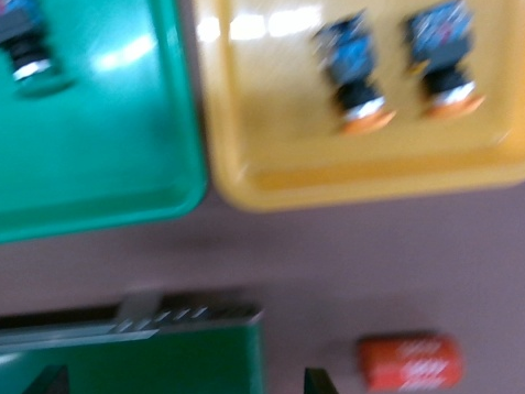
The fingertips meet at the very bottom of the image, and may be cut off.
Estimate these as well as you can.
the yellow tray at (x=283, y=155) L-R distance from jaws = 6.5 cm right
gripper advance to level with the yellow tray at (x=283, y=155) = 19.6 cm
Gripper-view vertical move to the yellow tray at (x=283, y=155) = up
